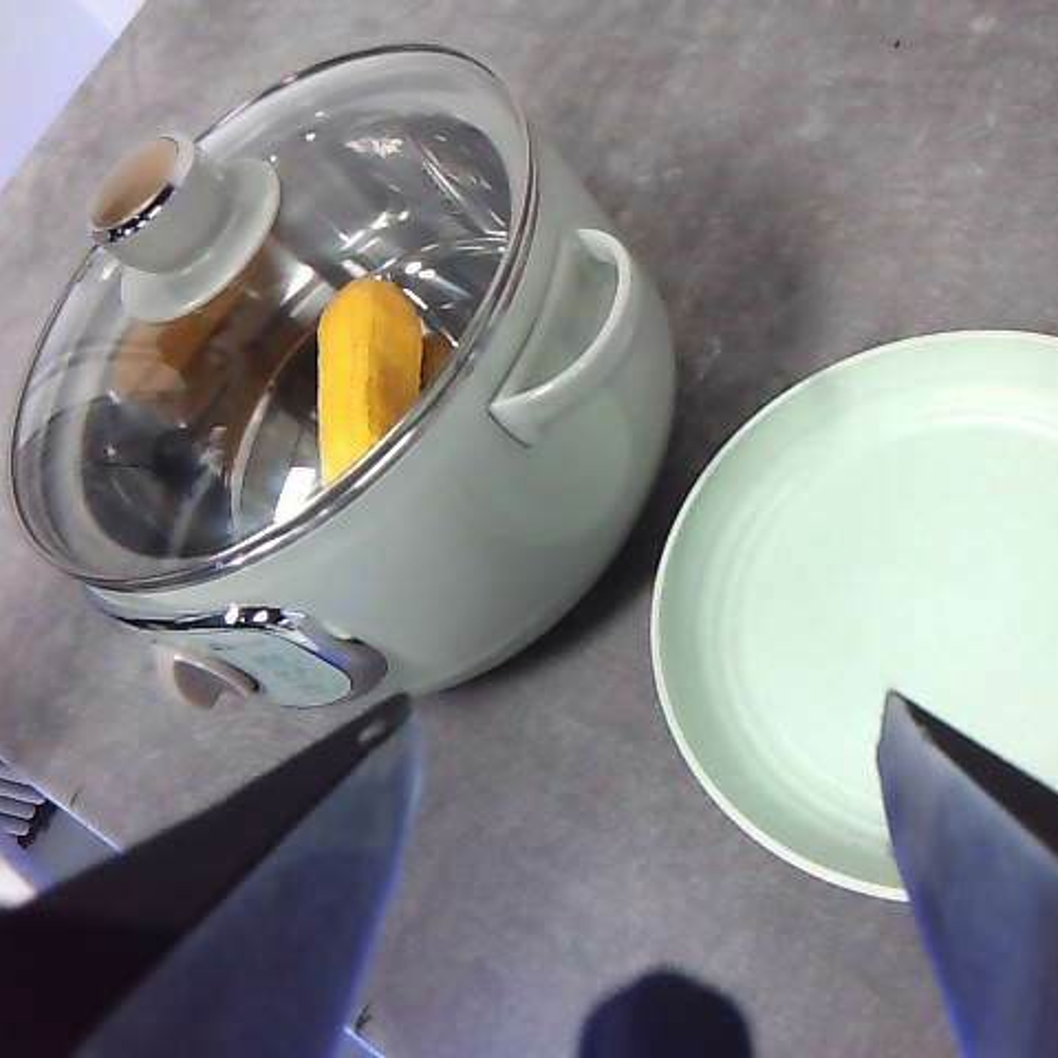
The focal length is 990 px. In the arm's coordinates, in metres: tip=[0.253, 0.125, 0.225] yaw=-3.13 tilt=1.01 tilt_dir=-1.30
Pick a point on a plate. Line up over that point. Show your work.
Plate: pixel (964, 596)
Going straight down, the gripper lands at: (912, 982)
Error right in the picture ~ 0.036 m
Error up in the picture ~ 0.118 m
Picture right, in the arm's axes = (cos(yaw), sin(yaw)) = (cos(-3.13), sin(-3.13)) = (-1.000, -0.012)
Picture up, in the arm's axes = (-sin(yaw), cos(yaw)) = (0.012, -1.000)
Move = error right * picture right + error up * picture up = 0.036 * (-1.000, -0.012) + 0.118 * (0.012, -1.000) = (-0.035, -0.118) m
Goal = tip + move = (0.253, 0.125) + (-0.035, -0.118) = (0.218, 0.007) m
Length of the move = sqrt((-0.035)**2 + (-0.118)**2) = 0.123 m
Lined up to begin with (within 0.02 m)? 0.123 >= 0.02, so no
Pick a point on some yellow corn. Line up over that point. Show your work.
Yellow corn: pixel (364, 364)
Going straight down, the gripper lands at: (912, 982)
Error right in the picture ~ -0.175 m
Error up in the picture ~ 0.228 m
Picture right, in the arm's axes = (cos(yaw), sin(yaw)) = (cos(-3.13), sin(-3.13)) = (-1.000, -0.012)
Picture up, in the arm's axes = (-sin(yaw), cos(yaw)) = (0.012, -1.000)
Move = error right * picture right + error up * picture up = -0.175 * (-1.000, -0.012) + 0.228 * (0.012, -1.000) = (0.178, -0.226) m
Goal = tip + move = (0.253, 0.125) + (0.178, -0.226) = (0.431, -0.101) m
Length of the move = sqrt(0.178**2 + (-0.226)**2) = 0.288 m
Lined up to begin with (within 0.02 m)? 0.288 >= 0.02, so no
